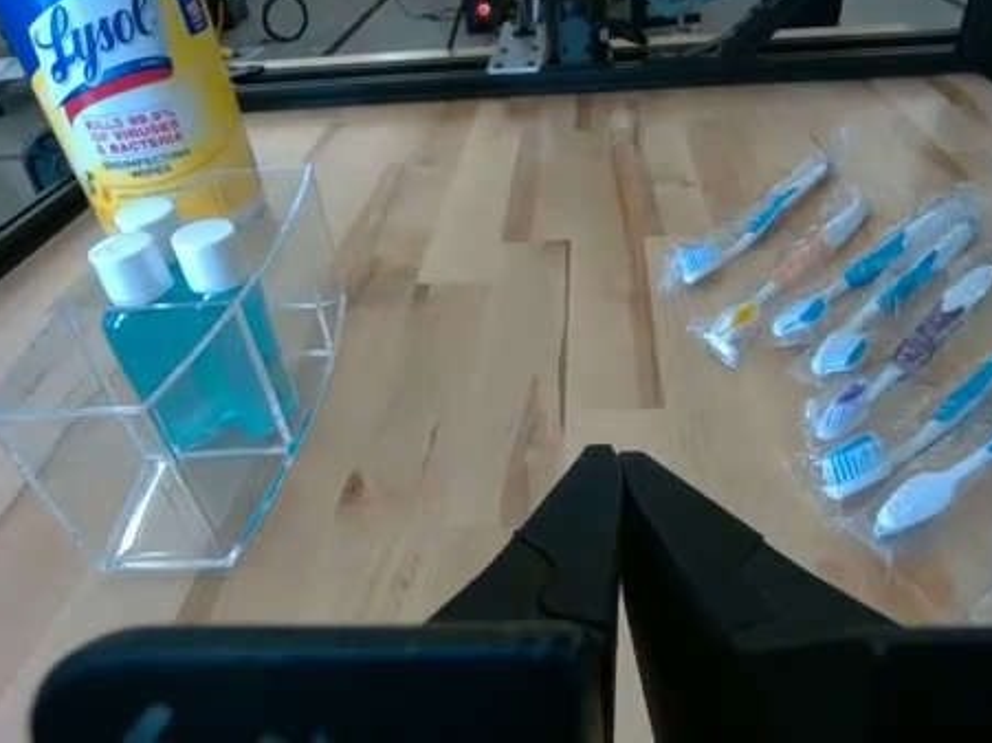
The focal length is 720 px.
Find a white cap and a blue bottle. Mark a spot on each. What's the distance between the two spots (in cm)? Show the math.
White cap: at (133, 271), depth ≈ 25.8 cm
Blue bottle: at (205, 245), depth ≈ 25.9 cm
Offset across the image ≈ 2.8 cm
Depth offset = 25.9 - 25.8 = 0.1 cm
Distance = √(offset across the image² + depth offset²) = √(2.8² + 0.1²) = 2.8 cm
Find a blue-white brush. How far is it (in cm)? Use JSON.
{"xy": [856, 467], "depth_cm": 26.3}
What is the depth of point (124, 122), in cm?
40.8
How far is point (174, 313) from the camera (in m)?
0.262
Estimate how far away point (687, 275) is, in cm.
38.5
